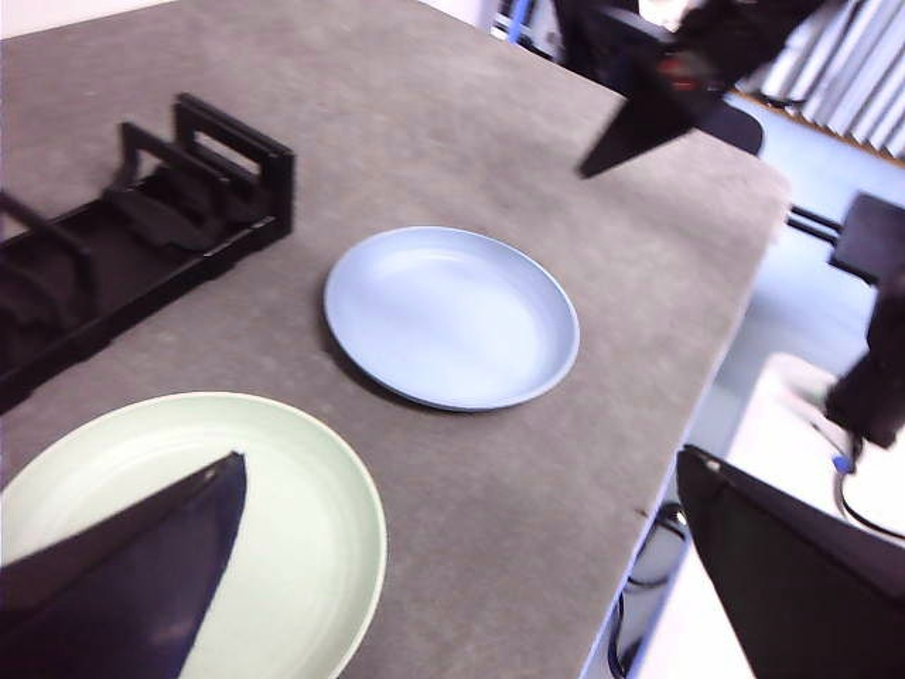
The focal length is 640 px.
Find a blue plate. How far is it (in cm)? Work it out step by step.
Pixel: (453, 316)
Edges: (324, 318), (577, 318)
Size in the image = 577 - 324 = 253 px
True size: about 20.4 cm
Distance = focal length * true size / size in the image = 640 * 20.4 / 253 = 51.6 cm
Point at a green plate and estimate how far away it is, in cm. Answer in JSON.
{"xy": [297, 531], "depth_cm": 37.0}
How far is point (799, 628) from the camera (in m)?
0.053
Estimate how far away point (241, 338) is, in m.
0.464
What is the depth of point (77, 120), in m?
0.603
